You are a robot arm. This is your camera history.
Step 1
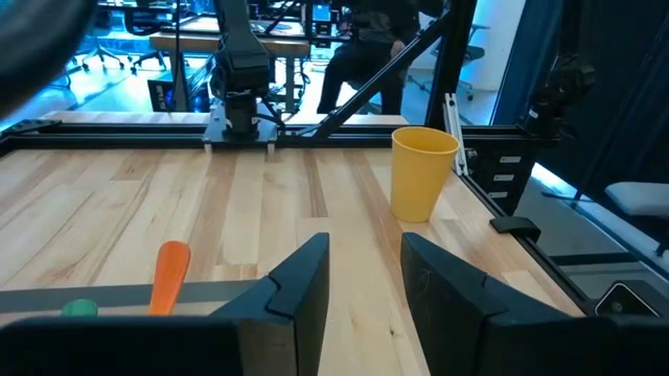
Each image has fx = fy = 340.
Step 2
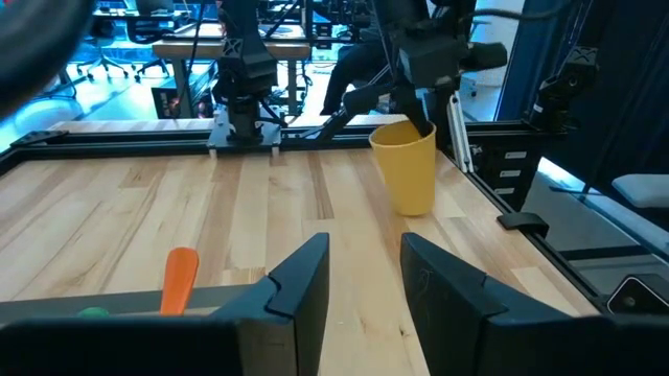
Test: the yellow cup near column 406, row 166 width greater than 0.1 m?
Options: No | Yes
No
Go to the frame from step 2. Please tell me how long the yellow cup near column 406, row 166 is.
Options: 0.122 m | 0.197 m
0.122 m
